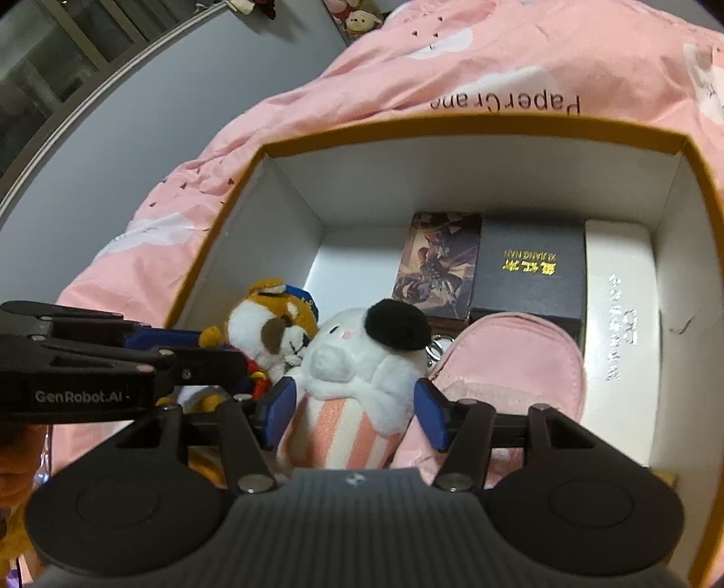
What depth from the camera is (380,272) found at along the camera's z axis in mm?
274

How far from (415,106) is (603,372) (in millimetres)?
349

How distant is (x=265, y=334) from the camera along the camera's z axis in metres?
0.193

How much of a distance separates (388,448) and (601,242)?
0.185 metres

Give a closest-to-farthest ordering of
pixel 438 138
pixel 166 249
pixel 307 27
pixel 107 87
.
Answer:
pixel 438 138 < pixel 166 249 < pixel 107 87 < pixel 307 27

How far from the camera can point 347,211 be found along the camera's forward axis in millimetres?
287

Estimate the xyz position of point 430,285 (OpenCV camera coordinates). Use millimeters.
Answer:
(49, -13, 226)

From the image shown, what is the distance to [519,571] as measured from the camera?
0.109ft

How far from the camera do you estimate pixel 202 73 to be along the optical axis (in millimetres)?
1057

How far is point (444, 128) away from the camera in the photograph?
0.175 m

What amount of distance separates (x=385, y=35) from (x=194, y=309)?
0.596 metres

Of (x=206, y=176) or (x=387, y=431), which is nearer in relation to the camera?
(x=387, y=431)

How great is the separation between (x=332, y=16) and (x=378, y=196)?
1965mm

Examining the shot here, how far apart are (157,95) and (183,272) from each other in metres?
1.147

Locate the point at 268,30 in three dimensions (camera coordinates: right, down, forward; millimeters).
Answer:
(-431, -1325, 1188)

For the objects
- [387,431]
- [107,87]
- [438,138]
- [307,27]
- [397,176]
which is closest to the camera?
[387,431]

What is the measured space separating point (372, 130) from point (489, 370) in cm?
15.8

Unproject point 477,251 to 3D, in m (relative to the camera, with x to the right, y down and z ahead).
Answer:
(0.082, -0.037, 0.220)

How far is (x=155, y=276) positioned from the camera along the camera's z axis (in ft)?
1.051

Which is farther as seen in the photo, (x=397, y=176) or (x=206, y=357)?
(x=397, y=176)

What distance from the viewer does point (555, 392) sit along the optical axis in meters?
0.137

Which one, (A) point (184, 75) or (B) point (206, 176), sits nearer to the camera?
(B) point (206, 176)

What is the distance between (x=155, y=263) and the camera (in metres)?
0.329
